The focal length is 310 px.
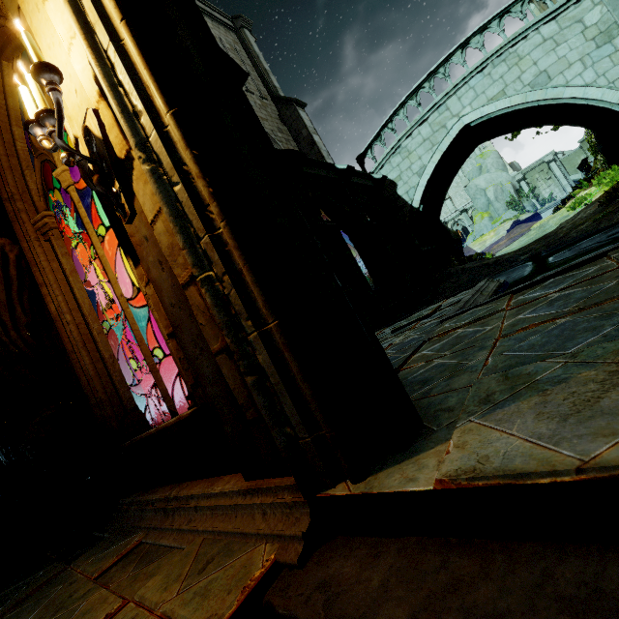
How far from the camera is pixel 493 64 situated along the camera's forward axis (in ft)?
37.7

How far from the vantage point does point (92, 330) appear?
3.42 meters

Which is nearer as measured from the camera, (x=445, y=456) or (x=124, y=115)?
(x=445, y=456)

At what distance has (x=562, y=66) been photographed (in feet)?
34.3

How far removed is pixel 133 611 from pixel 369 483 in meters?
1.23

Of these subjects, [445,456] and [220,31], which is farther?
[220,31]

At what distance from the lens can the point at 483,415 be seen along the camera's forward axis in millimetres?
1149

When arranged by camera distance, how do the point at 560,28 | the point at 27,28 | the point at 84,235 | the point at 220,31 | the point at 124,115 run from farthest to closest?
the point at 220,31 > the point at 560,28 > the point at 84,235 > the point at 27,28 > the point at 124,115

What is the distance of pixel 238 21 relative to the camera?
689 inches

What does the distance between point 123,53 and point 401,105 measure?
50.7ft

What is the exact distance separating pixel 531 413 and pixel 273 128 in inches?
713

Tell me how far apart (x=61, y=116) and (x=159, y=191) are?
0.74 m

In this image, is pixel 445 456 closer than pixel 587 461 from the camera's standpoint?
No

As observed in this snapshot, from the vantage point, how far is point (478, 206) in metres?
44.5

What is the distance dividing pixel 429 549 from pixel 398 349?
9.39 ft

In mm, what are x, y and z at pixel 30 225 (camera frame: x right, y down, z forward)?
(-3170, -950, 3516)

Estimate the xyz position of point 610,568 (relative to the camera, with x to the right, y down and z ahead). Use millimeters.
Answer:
(634, 544, 651)

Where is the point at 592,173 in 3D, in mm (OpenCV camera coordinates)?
(12704, -6102, 13898)

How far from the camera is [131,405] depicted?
11.0 ft

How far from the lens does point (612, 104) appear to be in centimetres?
1003

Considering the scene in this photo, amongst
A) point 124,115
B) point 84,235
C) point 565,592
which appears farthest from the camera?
point 84,235

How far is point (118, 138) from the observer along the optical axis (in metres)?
1.64

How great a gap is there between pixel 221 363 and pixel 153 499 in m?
1.72
